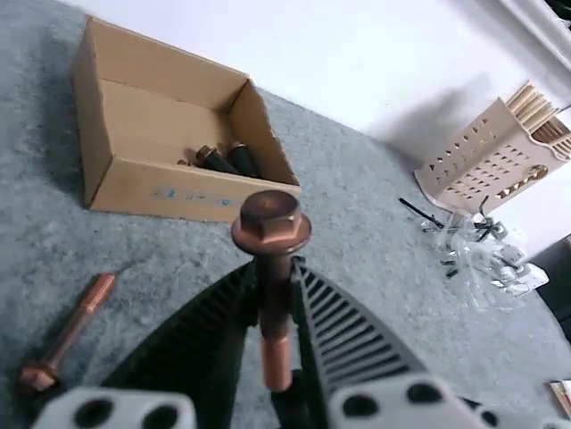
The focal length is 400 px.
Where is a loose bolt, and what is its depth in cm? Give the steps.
Position in the image: (67, 335)
Opposite edges: (27, 391), (116, 279)
Apparent size = √((116 - 27)² + (391 - 279)²) = 143 px
Actual size ≈ 7.2 cm
Depth = focal length × actual size / apparent size = 400 × 7.2 / 143 = 20.1 cm
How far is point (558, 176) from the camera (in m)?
0.792
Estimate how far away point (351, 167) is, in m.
0.523
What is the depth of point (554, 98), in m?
0.656
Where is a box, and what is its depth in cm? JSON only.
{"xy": [170, 134], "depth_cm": 35.0}
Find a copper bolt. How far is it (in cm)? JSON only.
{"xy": [269, 224], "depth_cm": 10.9}
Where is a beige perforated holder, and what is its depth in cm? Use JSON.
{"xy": [500, 161], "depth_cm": 56.9}
